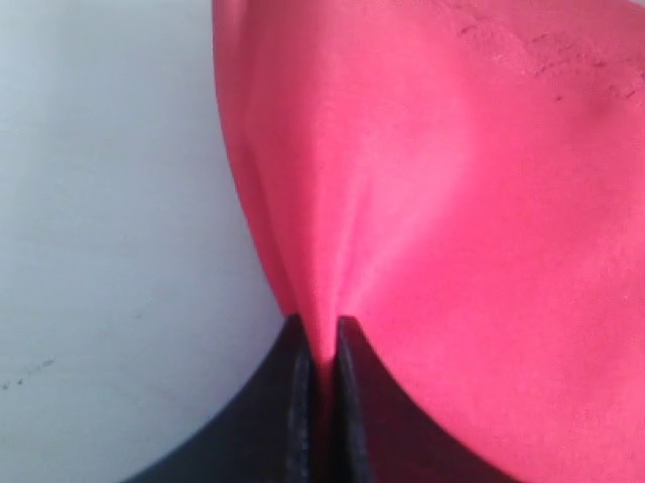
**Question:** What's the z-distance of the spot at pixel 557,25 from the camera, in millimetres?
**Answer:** 210 millimetres.

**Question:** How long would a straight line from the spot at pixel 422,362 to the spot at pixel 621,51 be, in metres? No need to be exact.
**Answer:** 0.16 metres.

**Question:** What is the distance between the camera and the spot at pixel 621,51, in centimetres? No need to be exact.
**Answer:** 21 centimetres.

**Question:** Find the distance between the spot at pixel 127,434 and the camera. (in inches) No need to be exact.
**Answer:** 6 inches.

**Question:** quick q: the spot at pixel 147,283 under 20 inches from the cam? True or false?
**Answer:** True.

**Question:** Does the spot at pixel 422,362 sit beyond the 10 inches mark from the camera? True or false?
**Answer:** False.

